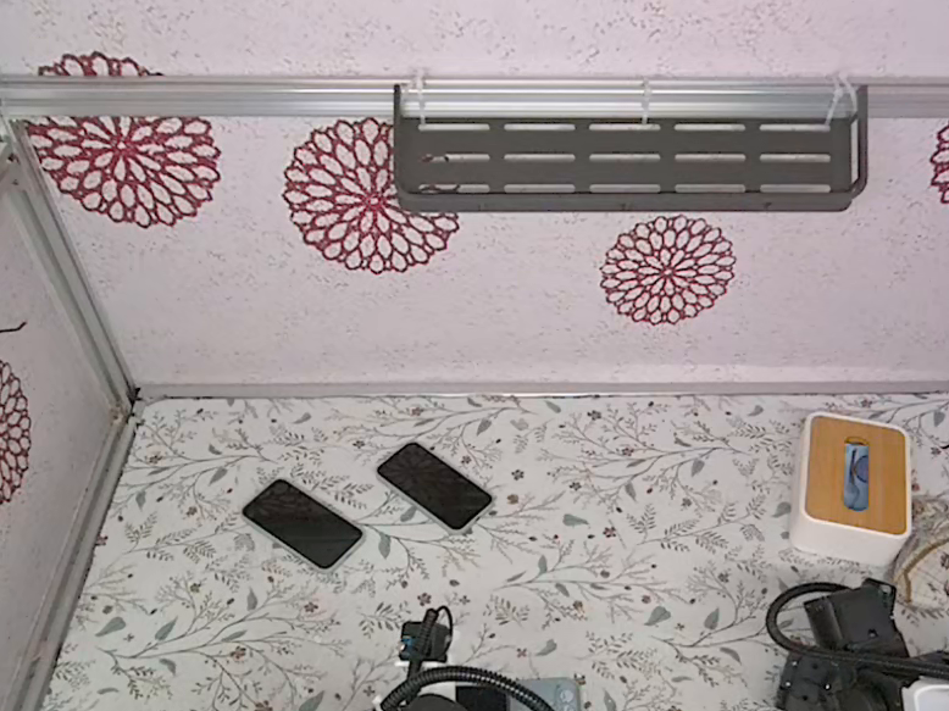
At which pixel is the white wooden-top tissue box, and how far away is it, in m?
(856, 473), 1.109 m
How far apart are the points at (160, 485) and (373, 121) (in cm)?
51.4
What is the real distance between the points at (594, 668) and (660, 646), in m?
0.079
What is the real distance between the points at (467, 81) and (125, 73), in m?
0.354
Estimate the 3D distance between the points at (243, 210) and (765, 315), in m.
0.673
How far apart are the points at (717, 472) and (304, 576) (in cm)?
53.0
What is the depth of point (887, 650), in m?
0.748
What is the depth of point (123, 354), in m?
1.229
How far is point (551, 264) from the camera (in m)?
1.132
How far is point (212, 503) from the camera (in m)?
1.114
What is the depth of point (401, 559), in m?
1.065
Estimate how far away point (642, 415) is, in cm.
121.3
